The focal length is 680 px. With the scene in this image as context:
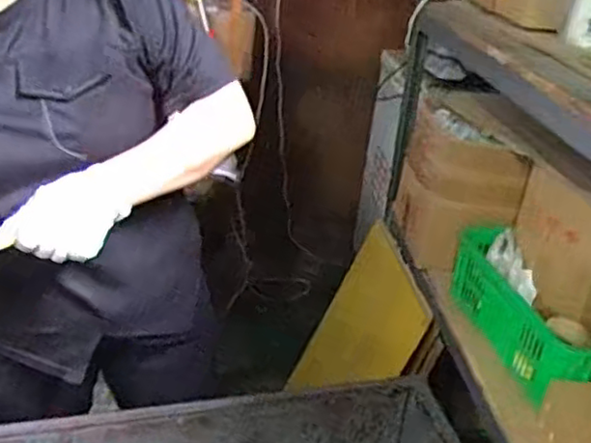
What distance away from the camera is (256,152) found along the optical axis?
2607 mm

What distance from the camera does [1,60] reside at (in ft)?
2.89

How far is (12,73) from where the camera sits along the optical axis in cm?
86.3

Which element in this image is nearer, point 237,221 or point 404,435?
point 404,435

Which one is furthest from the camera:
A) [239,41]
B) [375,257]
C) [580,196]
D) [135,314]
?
[239,41]

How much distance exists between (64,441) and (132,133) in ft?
1.56

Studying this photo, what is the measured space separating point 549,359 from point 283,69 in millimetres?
1728

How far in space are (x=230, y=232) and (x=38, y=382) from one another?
52.34 inches

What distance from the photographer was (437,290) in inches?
57.87

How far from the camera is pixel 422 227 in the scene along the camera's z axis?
4.977 feet

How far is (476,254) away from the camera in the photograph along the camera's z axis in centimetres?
130.8

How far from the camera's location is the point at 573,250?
3.854 ft

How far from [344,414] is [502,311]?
34.0 cm

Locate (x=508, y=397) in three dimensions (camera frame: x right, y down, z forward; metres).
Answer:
(0.357, 0.295, 1.124)

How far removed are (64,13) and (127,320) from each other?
1.405 feet

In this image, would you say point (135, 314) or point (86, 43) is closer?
point (86, 43)

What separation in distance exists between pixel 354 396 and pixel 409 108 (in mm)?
772

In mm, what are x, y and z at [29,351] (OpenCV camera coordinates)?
(-349, 171, 901)

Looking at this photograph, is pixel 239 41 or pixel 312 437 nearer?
pixel 312 437

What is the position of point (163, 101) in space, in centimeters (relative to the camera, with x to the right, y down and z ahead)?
(-18.0, -16.4, 93.2)

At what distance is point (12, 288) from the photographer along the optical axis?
2.648ft

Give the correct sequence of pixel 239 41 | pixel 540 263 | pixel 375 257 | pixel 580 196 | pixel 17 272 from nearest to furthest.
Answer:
pixel 17 272
pixel 580 196
pixel 540 263
pixel 375 257
pixel 239 41

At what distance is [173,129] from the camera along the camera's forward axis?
35.07 inches
